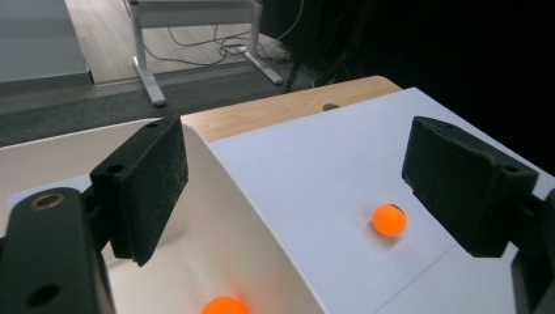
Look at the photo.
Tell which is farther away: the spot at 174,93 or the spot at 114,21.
spot at 114,21
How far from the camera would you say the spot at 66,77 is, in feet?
4.9
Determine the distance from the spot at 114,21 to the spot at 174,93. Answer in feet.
3.6
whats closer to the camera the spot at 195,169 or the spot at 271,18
spot at 195,169
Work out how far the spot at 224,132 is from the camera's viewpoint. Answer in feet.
1.6
